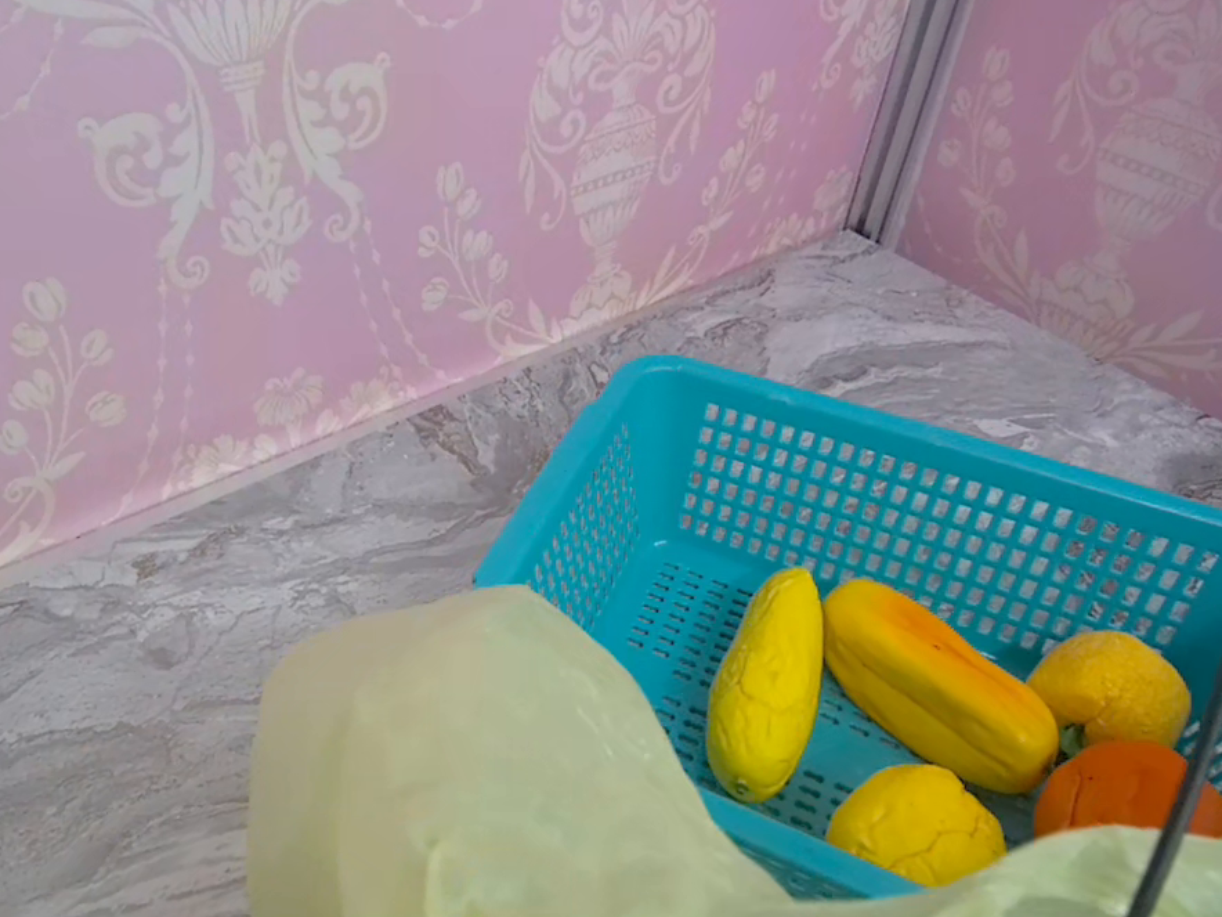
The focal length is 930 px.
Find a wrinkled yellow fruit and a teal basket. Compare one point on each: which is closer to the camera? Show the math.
Wrinkled yellow fruit: pixel (774, 661), depth: about 45.7 cm
Teal basket: pixel (719, 476), depth: about 54.0 cm
Comparison: 45.7 < 54.0
Answer: wrinkled yellow fruit
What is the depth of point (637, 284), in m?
0.776
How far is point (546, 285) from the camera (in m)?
0.715
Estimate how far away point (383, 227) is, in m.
0.605
